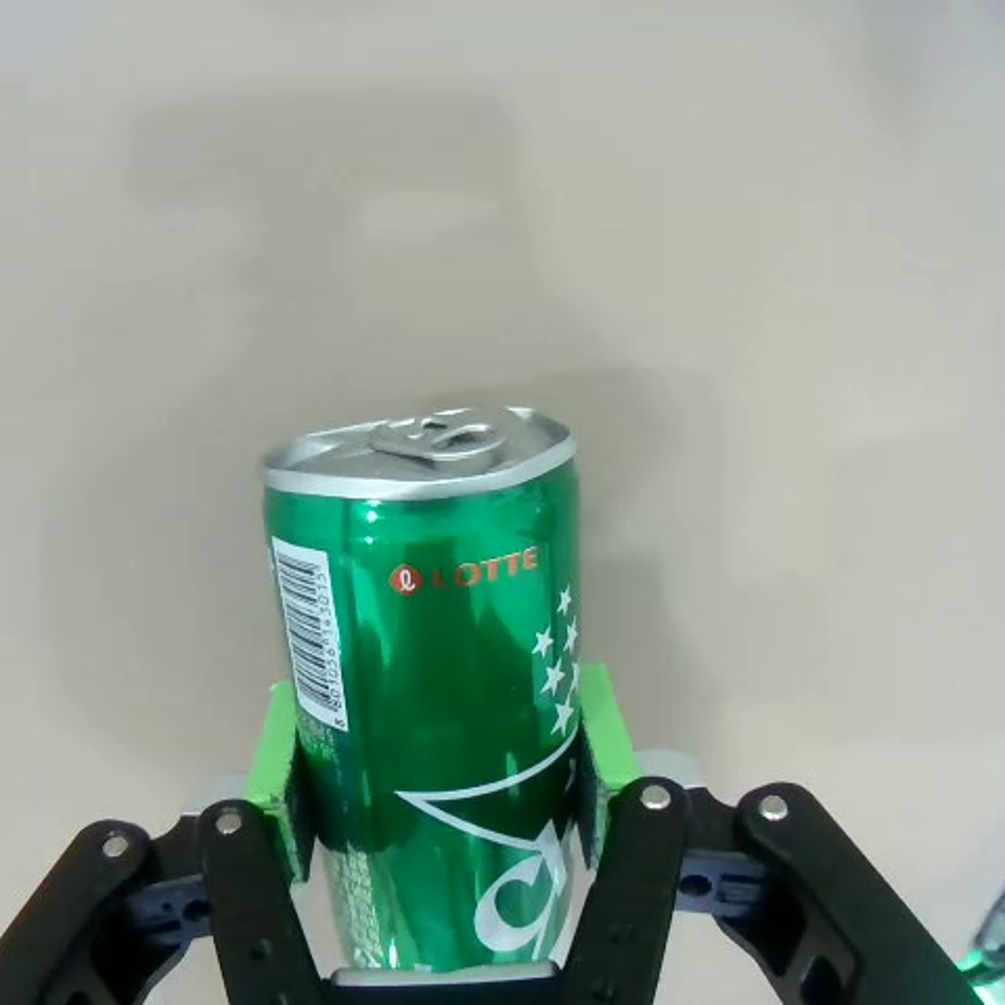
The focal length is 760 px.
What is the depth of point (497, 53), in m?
0.136
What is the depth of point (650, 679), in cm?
18.2
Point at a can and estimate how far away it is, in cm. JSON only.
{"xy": [423, 534], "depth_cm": 9.8}
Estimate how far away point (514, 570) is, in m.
0.103
